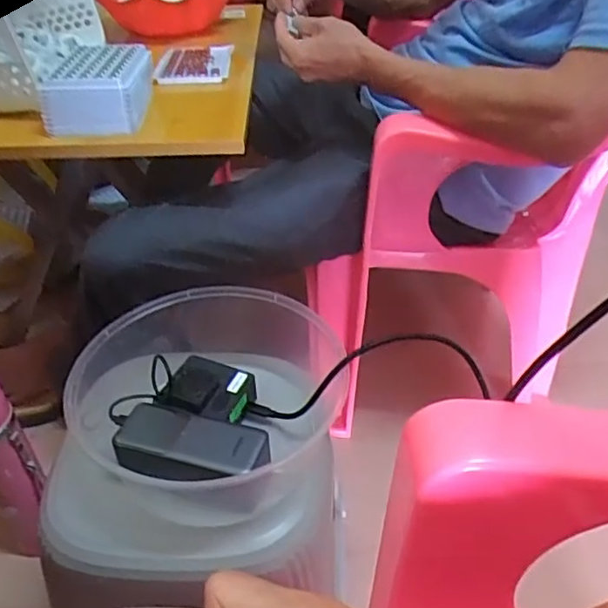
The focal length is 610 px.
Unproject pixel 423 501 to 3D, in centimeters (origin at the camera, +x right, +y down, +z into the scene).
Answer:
(6.4, 10.6, 32.8)

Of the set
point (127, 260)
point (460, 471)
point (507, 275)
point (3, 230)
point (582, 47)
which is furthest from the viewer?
point (3, 230)

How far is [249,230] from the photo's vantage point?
2.225 ft

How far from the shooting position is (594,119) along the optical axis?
1.958 ft

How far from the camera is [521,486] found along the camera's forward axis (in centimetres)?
32.1

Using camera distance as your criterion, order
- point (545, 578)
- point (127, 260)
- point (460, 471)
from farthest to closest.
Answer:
point (127, 260) > point (545, 578) > point (460, 471)

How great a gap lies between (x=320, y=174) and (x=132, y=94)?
22.6cm

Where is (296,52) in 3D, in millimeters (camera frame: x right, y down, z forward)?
(-9, -287, 701)

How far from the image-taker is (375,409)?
3.332 ft

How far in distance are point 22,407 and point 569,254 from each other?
871 mm

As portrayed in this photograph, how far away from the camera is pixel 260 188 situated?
0.73 metres

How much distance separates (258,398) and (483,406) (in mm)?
312

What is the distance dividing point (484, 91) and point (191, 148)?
11.97 inches

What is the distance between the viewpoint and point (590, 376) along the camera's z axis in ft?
3.55

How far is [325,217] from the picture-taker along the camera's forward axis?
694 millimetres

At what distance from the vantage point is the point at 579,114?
1.914 ft

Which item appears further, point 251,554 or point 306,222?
point 306,222

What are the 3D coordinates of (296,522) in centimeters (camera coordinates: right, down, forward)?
(-0.7, 19.1, 53.4)

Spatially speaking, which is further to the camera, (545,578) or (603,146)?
(603,146)

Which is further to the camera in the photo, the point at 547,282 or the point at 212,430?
the point at 547,282

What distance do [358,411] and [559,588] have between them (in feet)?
2.01

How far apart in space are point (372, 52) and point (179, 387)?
1.369ft

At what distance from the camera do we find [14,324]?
122.1cm
